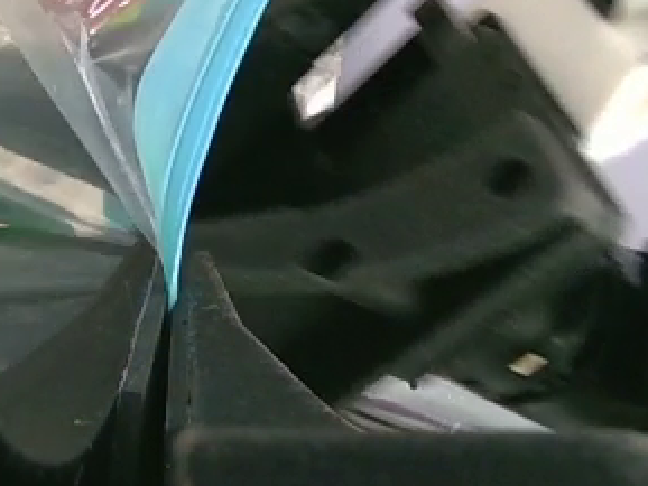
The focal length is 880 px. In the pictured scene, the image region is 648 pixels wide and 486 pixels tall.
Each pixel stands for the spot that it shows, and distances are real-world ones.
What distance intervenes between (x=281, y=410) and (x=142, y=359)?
19mm

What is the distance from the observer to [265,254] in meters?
0.15

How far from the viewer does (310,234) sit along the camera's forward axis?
15.6 centimetres

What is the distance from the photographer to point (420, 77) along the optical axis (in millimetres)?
204

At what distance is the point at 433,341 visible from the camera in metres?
0.16

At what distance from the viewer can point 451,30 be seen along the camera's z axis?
0.20m

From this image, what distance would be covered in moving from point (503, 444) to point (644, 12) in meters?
0.16

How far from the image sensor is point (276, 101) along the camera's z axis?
0.724 ft

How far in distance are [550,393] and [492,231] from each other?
94mm

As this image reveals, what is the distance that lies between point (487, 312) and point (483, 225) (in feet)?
0.06

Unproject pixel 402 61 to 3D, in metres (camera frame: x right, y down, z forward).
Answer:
(0.018, -0.044, 0.212)

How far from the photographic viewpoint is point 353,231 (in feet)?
0.51

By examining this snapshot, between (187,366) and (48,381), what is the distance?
0.01m

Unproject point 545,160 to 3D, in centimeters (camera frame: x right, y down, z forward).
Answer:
(3.6, -1.4, 15.1)

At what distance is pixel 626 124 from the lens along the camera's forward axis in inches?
6.97

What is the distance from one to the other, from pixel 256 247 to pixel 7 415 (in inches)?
3.26

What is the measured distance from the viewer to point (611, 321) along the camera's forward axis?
224mm

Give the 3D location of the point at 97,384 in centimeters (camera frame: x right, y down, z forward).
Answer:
(-2.2, 1.4, 8.5)
